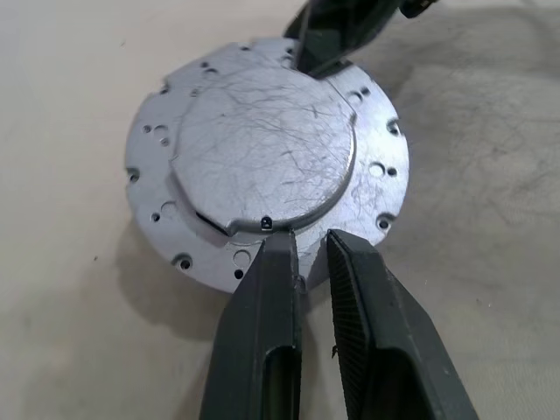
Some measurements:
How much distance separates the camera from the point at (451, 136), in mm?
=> 168 millimeters
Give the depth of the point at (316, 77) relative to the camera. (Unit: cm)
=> 12.4 centimeters
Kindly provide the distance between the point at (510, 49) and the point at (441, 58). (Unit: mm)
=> 41 millimeters
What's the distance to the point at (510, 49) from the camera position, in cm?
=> 20.2 centimeters
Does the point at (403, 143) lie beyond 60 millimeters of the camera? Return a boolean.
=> True
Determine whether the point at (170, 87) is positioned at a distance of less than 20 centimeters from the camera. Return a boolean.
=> True
